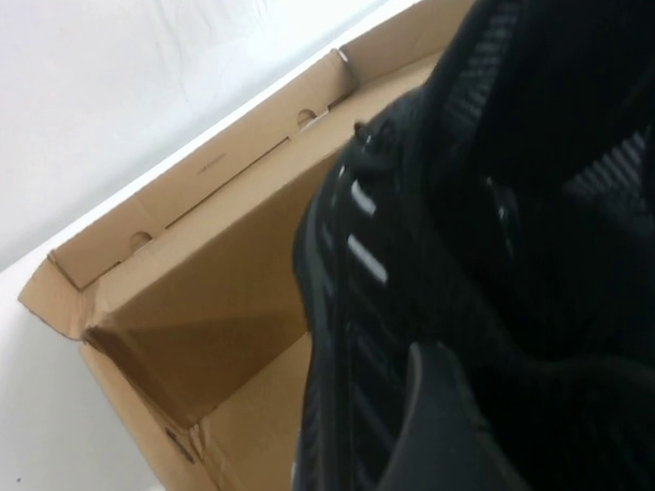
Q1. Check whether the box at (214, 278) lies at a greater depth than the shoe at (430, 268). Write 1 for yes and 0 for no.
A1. 1

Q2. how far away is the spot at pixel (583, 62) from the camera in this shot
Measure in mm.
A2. 136 millimeters

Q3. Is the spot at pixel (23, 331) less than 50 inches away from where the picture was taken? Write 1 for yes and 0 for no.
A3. 1

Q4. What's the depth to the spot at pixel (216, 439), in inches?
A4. 17 inches

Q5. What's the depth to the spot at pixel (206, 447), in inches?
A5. 17 inches

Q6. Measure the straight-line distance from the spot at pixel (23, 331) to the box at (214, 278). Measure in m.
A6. 0.26 meters

